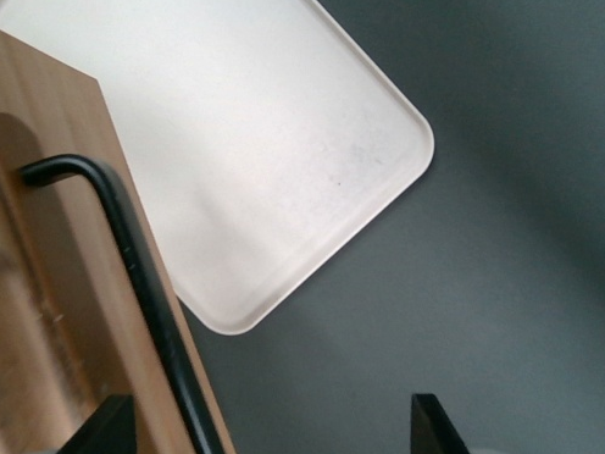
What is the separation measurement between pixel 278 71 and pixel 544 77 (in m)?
0.23

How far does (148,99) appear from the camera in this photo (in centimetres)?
42.6

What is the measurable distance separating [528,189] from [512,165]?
2.6 cm

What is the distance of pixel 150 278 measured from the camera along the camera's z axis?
0.553ft

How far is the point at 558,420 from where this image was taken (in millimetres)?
429

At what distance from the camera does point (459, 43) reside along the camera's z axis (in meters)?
0.40

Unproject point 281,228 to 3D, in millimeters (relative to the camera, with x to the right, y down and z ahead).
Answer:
(-20, 2, 430)

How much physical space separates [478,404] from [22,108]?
42.8 cm

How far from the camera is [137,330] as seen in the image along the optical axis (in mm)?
206

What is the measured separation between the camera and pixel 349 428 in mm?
446

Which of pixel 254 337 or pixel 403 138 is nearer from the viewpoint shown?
pixel 403 138

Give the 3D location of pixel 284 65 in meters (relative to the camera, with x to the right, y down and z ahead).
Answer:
(-0.016, -0.141, 0.414)

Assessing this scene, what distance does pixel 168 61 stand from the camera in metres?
0.42

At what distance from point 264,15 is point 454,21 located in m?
0.16

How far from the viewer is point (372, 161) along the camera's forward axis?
417 millimetres

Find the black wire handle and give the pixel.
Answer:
(157, 303)

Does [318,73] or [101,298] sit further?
[318,73]
